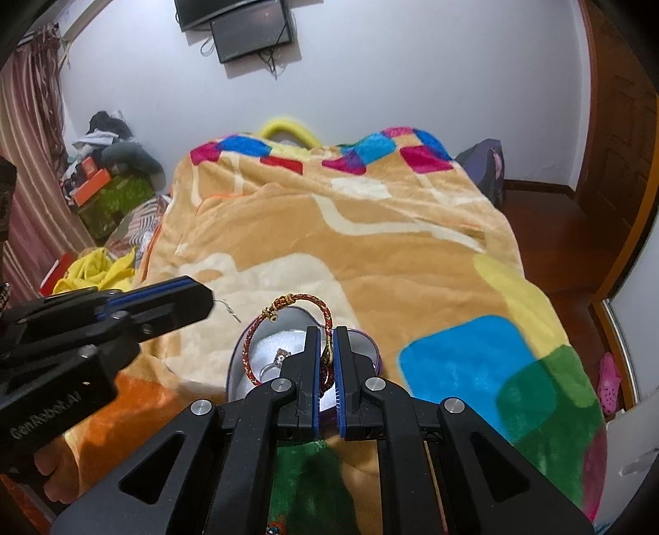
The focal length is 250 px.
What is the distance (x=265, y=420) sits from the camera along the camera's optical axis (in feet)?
0.203

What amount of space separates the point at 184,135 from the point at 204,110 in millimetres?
224

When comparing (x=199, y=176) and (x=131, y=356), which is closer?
(x=131, y=356)

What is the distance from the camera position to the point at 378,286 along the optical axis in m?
0.219

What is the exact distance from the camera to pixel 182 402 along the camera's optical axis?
16.6 centimetres

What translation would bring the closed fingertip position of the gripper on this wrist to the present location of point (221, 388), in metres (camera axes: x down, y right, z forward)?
(0.054, -0.078, 0.043)

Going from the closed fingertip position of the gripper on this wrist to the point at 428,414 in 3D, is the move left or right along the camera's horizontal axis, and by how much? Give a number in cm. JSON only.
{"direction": "right", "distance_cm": 3.3}

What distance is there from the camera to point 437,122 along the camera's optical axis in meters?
1.112

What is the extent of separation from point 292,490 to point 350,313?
14.3cm

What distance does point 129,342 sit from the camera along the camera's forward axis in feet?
0.213

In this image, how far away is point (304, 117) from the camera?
3.911ft

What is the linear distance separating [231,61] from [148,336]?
1475mm

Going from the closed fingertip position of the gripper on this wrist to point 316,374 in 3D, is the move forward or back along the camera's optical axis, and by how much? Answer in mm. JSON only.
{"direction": "back", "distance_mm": 40}

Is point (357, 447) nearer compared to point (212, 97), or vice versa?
point (357, 447)

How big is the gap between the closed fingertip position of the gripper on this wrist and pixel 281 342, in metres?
0.057

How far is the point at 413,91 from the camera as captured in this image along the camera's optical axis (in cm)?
101.0

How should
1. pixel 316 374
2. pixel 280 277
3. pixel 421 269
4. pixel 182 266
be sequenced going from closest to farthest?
1. pixel 316 374
2. pixel 421 269
3. pixel 280 277
4. pixel 182 266

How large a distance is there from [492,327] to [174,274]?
344 millimetres

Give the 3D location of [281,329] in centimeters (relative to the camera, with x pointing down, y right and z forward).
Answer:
(4.3, -2.9, 18.4)

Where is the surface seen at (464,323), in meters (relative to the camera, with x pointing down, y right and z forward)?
(0.040, 0.112, 0.173)

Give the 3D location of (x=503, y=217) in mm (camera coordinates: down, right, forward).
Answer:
(-101, 341, 378)

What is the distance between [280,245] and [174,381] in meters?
0.177

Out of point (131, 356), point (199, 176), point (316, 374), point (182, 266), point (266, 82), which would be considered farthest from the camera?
point (266, 82)

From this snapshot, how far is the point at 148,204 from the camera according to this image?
0.937 metres

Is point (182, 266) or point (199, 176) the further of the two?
point (199, 176)

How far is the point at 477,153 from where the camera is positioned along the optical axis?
3.376 feet

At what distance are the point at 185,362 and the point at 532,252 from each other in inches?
55.00
